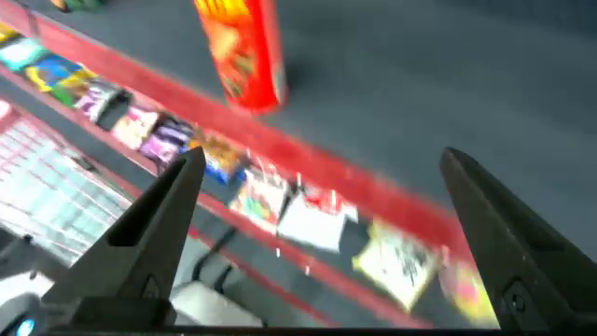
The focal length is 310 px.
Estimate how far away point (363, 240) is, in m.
0.670
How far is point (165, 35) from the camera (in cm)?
40.1
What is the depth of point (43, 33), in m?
0.443
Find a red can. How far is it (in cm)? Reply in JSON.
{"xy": [239, 21], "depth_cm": 22.8}
